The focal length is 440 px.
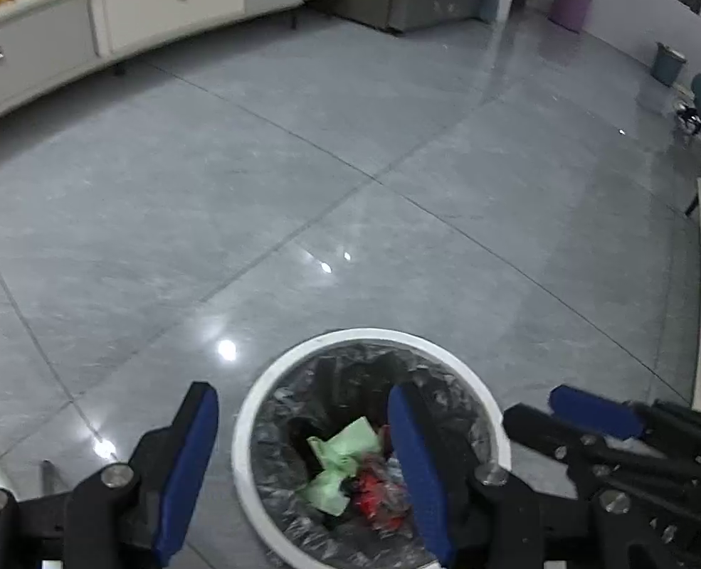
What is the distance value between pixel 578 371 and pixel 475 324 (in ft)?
0.778

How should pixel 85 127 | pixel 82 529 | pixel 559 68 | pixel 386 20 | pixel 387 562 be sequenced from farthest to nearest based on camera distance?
pixel 559 68 > pixel 386 20 > pixel 85 127 > pixel 387 562 > pixel 82 529

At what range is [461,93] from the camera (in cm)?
144.4

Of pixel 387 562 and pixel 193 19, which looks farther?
pixel 193 19

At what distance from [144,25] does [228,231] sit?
33.88 inches

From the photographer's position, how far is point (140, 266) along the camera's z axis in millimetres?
760

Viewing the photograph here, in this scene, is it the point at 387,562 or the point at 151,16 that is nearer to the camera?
the point at 387,562

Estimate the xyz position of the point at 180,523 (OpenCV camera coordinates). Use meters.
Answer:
(-0.034, 0.050, 0.076)

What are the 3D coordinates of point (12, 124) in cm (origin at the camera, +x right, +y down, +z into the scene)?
(-105.0, -50.7, 100.2)

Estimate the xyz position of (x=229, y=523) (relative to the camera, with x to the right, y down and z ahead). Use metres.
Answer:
(-0.157, 0.326, 0.514)

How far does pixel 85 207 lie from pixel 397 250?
692mm

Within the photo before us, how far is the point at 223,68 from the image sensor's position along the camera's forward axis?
1.326 meters

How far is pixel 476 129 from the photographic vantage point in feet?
4.190

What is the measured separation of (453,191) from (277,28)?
46.73 inches

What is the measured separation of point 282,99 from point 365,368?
3.452 feet

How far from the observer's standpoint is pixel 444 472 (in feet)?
0.285

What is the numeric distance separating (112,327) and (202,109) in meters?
0.744

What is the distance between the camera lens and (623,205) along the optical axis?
1179mm

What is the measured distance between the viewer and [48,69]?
92.0cm

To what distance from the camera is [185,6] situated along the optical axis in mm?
1169

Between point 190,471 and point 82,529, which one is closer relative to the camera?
point 82,529

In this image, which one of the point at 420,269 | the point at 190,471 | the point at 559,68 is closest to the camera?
the point at 190,471

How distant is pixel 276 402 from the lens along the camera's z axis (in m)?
0.374
